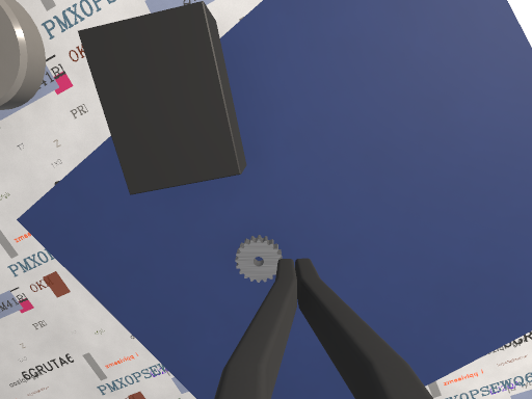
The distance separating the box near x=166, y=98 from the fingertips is 13.9cm.
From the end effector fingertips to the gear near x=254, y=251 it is 10.9cm.
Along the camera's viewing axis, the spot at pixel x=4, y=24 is 21.3cm out.
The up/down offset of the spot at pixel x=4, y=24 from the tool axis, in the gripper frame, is 13.8cm up.
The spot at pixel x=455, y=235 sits 18.3cm from the gripper's fingertips.
